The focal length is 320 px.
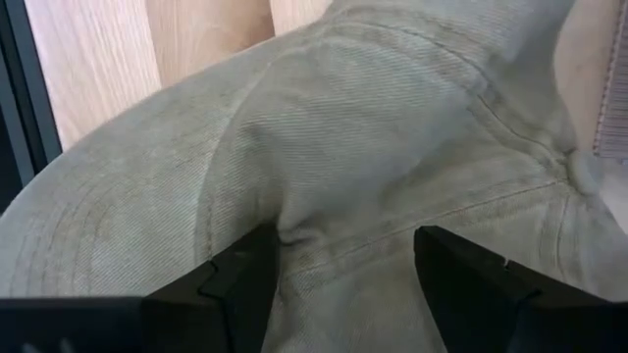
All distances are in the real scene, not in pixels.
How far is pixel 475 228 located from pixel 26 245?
0.487 ft

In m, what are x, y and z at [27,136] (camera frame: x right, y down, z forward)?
(-0.110, -0.015, 0.121)

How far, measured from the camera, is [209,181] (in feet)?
0.328

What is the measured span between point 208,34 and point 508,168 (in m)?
0.115

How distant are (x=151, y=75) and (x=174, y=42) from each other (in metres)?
0.015

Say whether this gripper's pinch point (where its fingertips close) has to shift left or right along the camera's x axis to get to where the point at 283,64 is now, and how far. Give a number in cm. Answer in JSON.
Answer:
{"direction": "left", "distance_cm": 2.1}

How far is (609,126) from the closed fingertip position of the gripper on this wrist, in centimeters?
10.2

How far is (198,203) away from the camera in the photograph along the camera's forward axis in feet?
0.330

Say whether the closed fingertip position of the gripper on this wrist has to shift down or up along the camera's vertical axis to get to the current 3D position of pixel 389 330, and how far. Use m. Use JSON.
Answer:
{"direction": "down", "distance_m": 0.033}

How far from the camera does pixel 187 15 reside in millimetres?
113

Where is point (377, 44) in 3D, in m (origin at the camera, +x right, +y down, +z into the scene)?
(0.019, -0.040, 0.096)

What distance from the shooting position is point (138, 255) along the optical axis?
0.100 meters

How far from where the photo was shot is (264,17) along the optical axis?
113mm

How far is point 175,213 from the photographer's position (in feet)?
0.330

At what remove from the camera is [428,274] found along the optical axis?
0.090 meters

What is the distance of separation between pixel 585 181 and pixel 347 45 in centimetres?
9.1

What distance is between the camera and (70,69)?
117mm

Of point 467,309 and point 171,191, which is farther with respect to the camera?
point 171,191

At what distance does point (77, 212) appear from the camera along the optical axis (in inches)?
4.08

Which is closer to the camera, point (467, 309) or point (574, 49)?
point (467, 309)

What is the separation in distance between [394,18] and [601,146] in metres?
0.089

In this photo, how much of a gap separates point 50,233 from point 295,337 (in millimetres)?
87

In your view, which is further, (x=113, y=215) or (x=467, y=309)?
(x=113, y=215)

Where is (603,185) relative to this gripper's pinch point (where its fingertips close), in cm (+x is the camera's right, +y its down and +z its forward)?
(8.9, -1.5, 0.1)

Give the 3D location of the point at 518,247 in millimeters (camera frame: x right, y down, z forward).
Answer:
(68, 24, 106)
